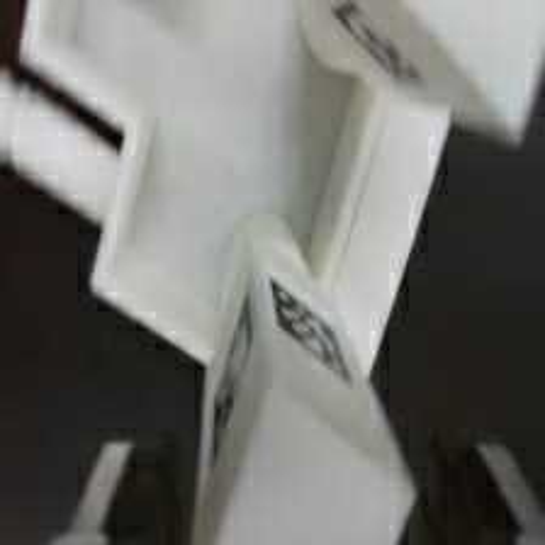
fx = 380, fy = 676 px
Q1. Find the distance between the tagged chair block at (293, 366) and pixel (526, 480).
[A] 36.3cm
[B] 17.2cm
A1. B

Q2. Distance from camera to pixel (59, 504) minus distance to pixel (37, 59): what is it?
[A] 5.1cm
[B] 2.4cm
[C] 10.9cm
[D] 1.1cm
A2. A

Q3. If I'm looking through this camera, how far away is the tagged chair block at (293, 366)?
[A] 16.0cm
[B] 11.1cm
[C] 23.2cm
[D] 7.7cm
A3. D

Q4. Less than 25cm from the camera: is that where pixel (526, 480) is?
[A] Yes
[B] No
A4. A

Q5. Let me know the depth of pixel (383, 507).
[A] 27.2cm
[B] 3.8cm
[C] 14.0cm
[D] 7.3cm
A5. D

